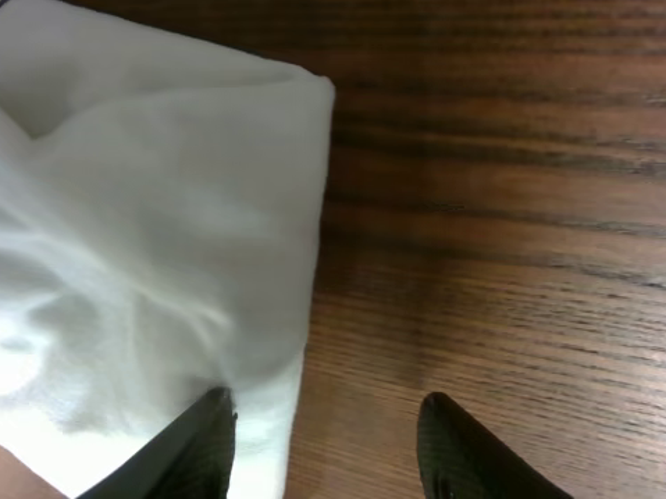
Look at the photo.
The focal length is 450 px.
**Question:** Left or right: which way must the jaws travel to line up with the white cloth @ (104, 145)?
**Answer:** Left.

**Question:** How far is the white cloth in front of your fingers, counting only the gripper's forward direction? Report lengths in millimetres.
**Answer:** 13mm.

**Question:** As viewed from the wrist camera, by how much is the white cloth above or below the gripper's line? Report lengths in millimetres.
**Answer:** 53mm up.

